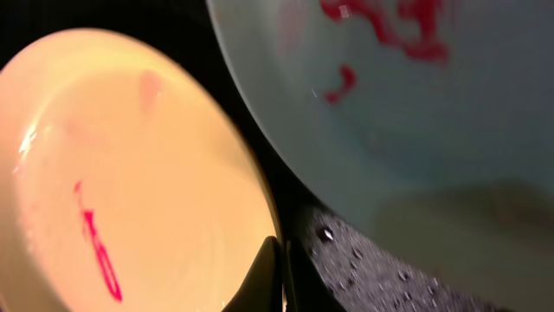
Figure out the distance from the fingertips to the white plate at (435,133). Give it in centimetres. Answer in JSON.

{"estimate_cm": 6.5}

